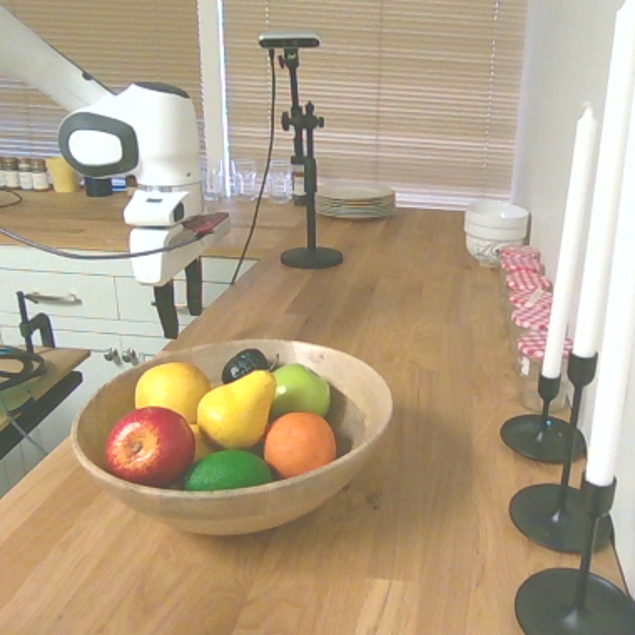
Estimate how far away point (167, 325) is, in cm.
93.7
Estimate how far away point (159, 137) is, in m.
0.856
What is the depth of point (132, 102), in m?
0.848
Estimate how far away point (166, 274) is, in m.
0.881
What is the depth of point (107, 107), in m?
0.853
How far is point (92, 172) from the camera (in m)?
0.868
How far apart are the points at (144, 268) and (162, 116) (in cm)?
19.9
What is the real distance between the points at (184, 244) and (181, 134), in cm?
15.9
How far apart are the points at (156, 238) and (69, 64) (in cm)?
31.1
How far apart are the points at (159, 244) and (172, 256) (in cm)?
5.1
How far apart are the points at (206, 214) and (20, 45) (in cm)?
32.6
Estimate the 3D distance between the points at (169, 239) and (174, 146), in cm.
12.6
